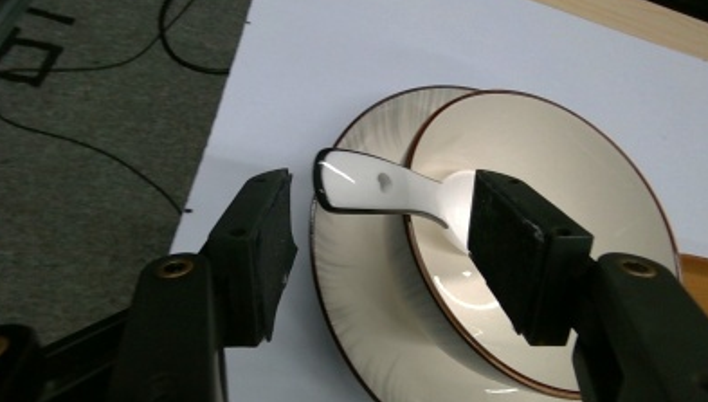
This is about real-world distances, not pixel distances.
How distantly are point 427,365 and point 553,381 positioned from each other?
5.8cm

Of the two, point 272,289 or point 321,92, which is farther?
point 321,92

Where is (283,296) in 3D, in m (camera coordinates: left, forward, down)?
(0.032, 0.178, 0.043)

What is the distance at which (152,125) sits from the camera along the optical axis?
888mm

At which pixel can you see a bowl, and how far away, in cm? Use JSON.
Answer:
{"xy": [553, 164], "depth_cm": 18.0}

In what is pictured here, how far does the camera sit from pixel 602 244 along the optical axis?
6.83 inches

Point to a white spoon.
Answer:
(384, 190)

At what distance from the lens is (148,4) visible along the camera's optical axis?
1008 mm

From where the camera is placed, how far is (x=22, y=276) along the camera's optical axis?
27.95 inches

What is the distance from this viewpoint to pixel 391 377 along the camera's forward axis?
16.5 cm

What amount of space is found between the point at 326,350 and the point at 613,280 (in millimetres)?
131

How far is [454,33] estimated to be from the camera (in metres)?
0.275

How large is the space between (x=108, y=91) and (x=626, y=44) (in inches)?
38.54

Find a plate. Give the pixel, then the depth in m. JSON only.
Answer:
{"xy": [359, 282], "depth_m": 0.177}

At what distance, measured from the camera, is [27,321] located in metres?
0.687

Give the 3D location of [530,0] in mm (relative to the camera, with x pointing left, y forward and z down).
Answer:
(-144, 315, -163)

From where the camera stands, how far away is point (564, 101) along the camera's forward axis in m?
0.278

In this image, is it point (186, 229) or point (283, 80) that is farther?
point (283, 80)

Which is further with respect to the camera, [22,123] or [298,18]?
[22,123]

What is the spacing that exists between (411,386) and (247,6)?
3.794ft
